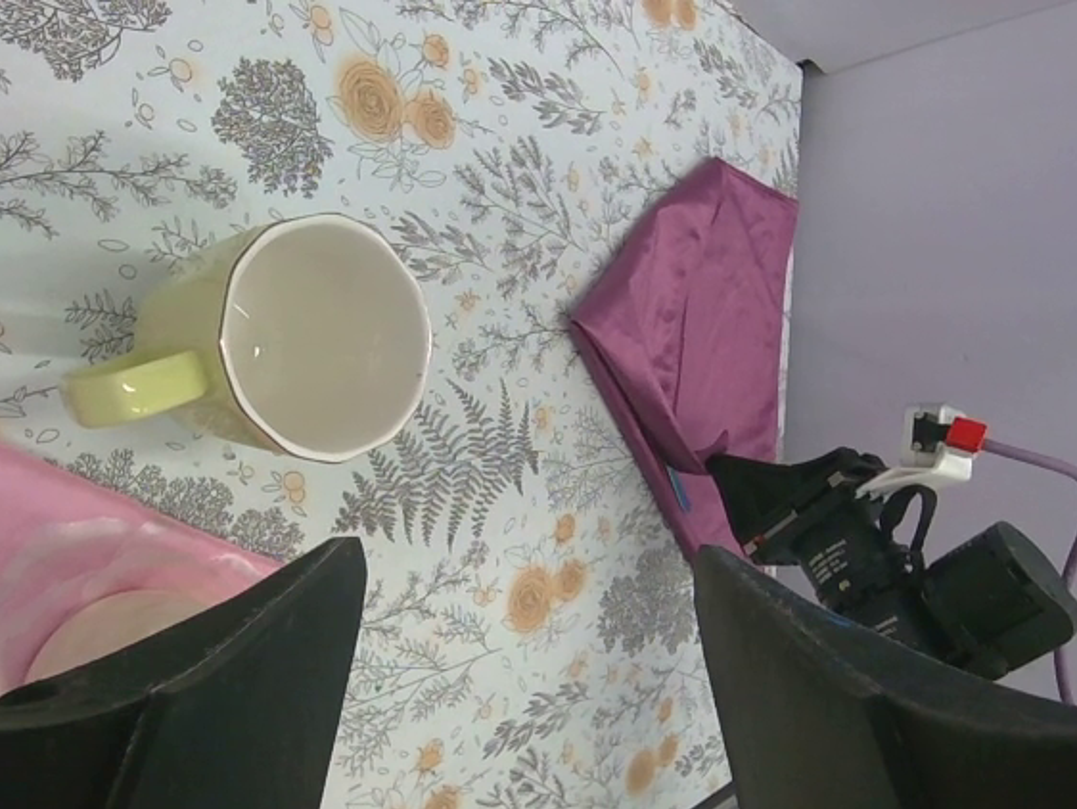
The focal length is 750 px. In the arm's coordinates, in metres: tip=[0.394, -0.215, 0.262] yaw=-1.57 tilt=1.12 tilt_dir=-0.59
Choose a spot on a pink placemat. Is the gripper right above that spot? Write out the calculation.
Pink placemat: at (35, 541)
Where the gripper would land: (109, 496)
Error right in the picture: about -0.025 m
Error up in the picture: about -0.015 m
Picture right, in the arm's axes = (cos(yaw), sin(yaw)) = (cos(-1.57), sin(-1.57)) = (0.001, -1.000)
Picture up, in the arm's axes = (-sin(yaw), cos(yaw)) = (1.000, 0.001)
Move = error right * picture right + error up * picture up = -0.025 * (0.001, -1.000) + (-0.015) * (1.000, 0.001) = (-0.015, 0.025) m
Target = tip + move = (0.394, -0.215) + (-0.015, 0.025) = (0.379, -0.190) m
Distance to move = sqrt((-0.015)^2 + 0.025^2) = 0.029 m
Lined up (within 0.02 m)? 0.029 >= 0.02, so no
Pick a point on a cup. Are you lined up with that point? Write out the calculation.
Cup: at (290, 340)
Where the gripper would land: (109, 496)
Error right in the picture: about 0.066 m
Error up in the picture: about 0.066 m
Picture right, in the arm's axes = (cos(yaw), sin(yaw)) = (cos(-1.57), sin(-1.57)) = (0.001, -1.000)
Picture up, in the arm's axes = (-sin(yaw), cos(yaw)) = (1.000, 0.001)
Move = error right * picture right + error up * picture up = 0.066 * (0.001, -1.000) + 0.066 * (1.000, 0.001) = (0.066, -0.066) m
Target = tip + move = (0.394, -0.215) + (0.066, -0.066) = (0.460, -0.281) m
Distance to move = sqrt(0.066^2 + (-0.066)^2) = 0.093 m
Lined up (within 0.02 m)? 0.093 >= 0.02, so no
